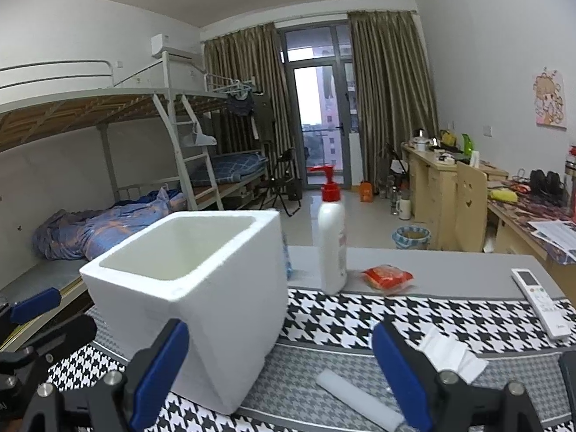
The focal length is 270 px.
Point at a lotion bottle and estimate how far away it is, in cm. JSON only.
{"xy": [331, 214], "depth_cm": 36.8}
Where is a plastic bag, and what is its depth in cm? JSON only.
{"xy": [386, 279], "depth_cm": 39.8}
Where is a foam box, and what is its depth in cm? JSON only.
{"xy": [212, 271], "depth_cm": 19.9}
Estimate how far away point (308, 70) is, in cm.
330.5
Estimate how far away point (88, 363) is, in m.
0.308
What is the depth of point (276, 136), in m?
3.676
